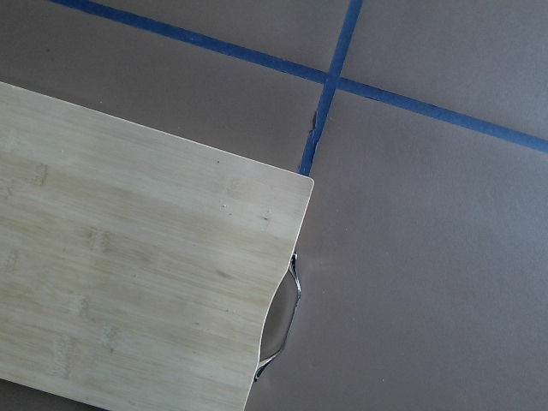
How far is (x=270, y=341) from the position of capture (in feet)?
1.141

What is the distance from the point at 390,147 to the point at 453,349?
0.617ft

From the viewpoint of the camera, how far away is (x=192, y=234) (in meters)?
0.331

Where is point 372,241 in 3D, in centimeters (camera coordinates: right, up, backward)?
(8.6, -3.2, -34.6)

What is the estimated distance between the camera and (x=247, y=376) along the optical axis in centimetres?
33.8

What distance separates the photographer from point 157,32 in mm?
336

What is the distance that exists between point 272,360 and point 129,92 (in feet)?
0.863

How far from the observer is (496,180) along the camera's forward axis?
34.5cm

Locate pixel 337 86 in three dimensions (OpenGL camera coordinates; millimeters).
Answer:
(54, 101, -340)

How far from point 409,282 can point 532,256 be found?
111 mm

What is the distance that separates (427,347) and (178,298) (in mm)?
223

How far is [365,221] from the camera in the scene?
0.345 meters

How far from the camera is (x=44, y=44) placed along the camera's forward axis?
0.335m

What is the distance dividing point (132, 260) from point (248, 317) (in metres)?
0.109

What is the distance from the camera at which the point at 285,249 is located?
0.334 m

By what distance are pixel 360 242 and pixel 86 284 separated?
235 mm

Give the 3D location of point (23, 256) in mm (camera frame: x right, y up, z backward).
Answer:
(-210, -44, -329)

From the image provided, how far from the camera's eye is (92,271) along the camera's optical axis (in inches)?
13.06
